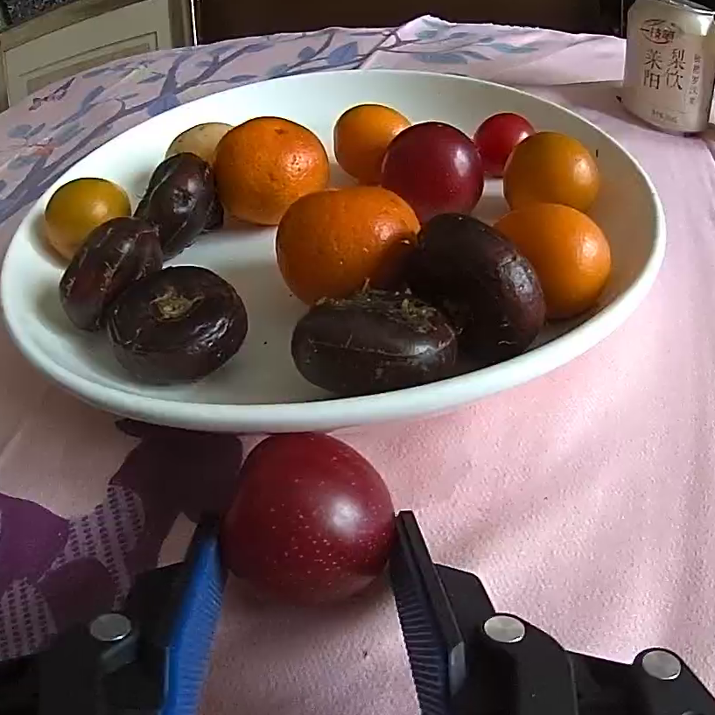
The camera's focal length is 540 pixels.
Question: If the bowl at (36, 325) were pushed to the left in the image, would it end up nearer the photo's centre?
(A) no
(B) yes
Answer: (A)

Question: Is a left pan the correct fix for the dark fruit at (177, 325) being off-centre?
(A) no
(B) yes
Answer: (B)

